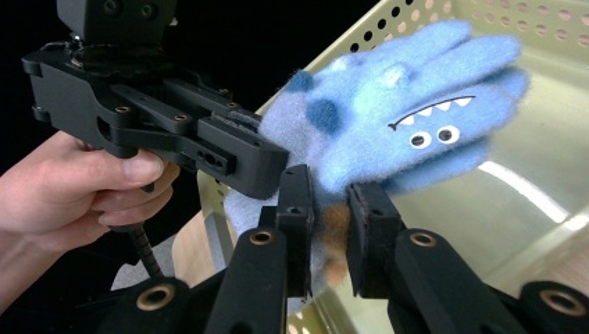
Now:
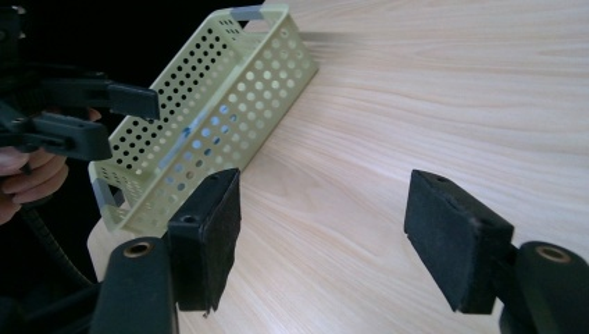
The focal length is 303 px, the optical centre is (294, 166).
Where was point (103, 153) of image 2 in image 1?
moved
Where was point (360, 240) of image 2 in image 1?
out of view
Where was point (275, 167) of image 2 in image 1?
out of view
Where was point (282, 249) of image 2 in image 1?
out of view
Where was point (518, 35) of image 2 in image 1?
out of view
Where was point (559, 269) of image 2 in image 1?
on the gripper
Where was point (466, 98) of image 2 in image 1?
out of view
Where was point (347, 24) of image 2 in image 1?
out of view
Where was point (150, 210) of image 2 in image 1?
out of view
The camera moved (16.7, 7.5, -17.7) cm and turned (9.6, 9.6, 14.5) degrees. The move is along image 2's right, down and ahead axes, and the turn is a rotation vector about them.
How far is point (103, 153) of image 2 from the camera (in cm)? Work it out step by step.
In image 1: it moved, so can't triangulate
Depth ~ 18.6 cm
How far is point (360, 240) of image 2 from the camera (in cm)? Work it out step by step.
In image 1: out of view, so can't triangulate
Depth ~ 23.2 cm
